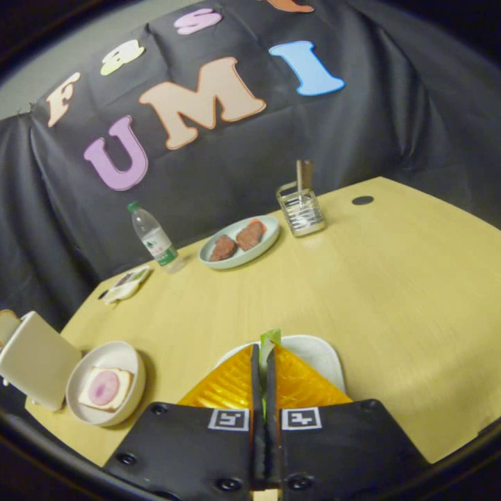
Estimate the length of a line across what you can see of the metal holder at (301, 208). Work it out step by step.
Physical size: about 8.0 cm
Edges: (279, 203), (315, 194)
Size in the image = sqrt((315 - 279)^2 + (203 - 194)^2) = 37 px
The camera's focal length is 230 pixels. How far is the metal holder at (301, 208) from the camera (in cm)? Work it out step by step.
Depth = focal length * physical size / size in the image = 230 * 8.0 / 37 = 49.7 cm
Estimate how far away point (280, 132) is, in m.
0.663
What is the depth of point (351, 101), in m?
0.548
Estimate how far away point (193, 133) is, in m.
0.661
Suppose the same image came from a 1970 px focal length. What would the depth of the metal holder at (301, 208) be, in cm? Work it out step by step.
Depth = focal length * physical size / size in the image = 1970 * 8.0 / 37 = 425.9 cm
